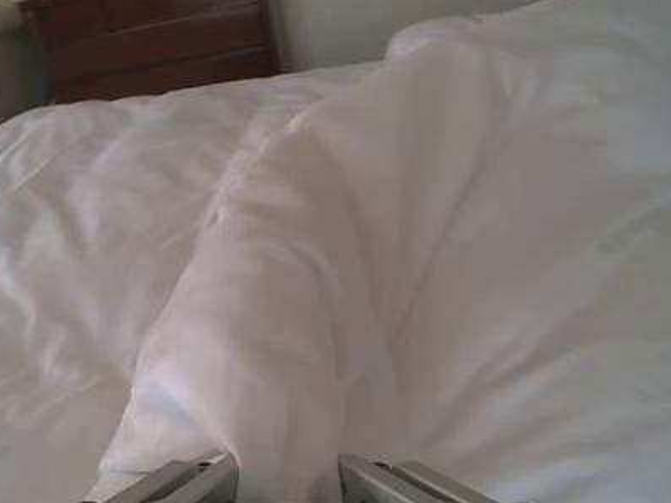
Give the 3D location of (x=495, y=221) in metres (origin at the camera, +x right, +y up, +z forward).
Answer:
(0.116, 0.021, 0.509)

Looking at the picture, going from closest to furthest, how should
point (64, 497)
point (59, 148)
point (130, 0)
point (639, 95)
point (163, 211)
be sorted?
point (64, 497)
point (639, 95)
point (163, 211)
point (59, 148)
point (130, 0)

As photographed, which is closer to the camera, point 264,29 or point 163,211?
point 163,211

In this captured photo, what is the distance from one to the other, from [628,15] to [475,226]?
377 mm

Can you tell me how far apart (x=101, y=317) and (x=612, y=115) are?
0.53m

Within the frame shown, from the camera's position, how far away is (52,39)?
9.906 feet

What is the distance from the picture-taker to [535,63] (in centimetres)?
60.2

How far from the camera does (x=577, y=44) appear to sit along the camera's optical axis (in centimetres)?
63.8

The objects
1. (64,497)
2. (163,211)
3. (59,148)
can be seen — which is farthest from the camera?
(59,148)

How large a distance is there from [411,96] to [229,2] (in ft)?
8.82

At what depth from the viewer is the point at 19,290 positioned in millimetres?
753

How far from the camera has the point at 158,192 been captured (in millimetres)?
980

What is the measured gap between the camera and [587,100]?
1.956ft

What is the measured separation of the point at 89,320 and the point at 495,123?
0.45 m

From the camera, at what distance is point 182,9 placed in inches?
117.23

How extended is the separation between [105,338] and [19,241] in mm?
336

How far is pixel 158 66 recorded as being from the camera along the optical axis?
308.1 centimetres

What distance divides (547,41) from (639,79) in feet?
0.30

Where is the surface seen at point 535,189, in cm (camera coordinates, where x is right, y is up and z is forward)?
(15.1, 4.6, 53.1)

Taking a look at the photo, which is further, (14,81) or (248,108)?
(14,81)

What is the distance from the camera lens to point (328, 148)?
0.48m

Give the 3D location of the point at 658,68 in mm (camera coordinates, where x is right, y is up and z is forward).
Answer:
(305, 174, 684)

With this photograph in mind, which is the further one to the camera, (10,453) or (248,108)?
(248,108)
